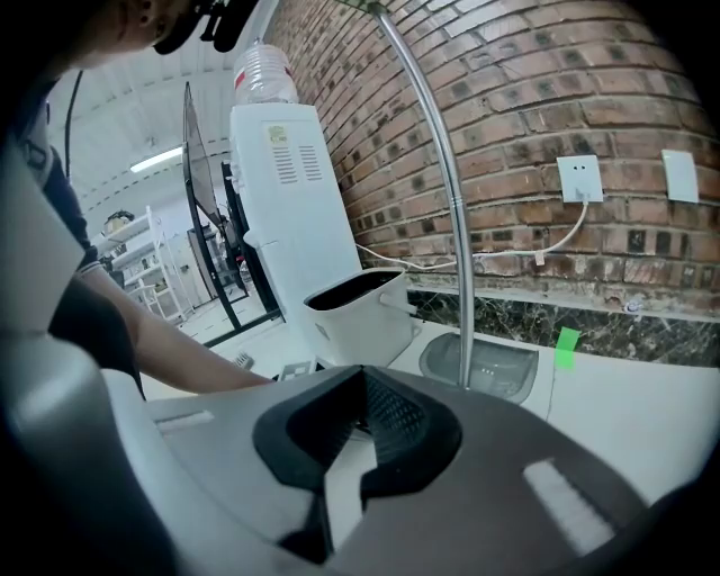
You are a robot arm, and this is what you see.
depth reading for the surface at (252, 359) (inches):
24
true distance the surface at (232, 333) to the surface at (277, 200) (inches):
30
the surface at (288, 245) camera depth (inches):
17
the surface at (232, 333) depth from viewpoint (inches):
30
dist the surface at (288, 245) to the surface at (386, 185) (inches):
14
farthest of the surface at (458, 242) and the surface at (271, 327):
surface at (271, 327)
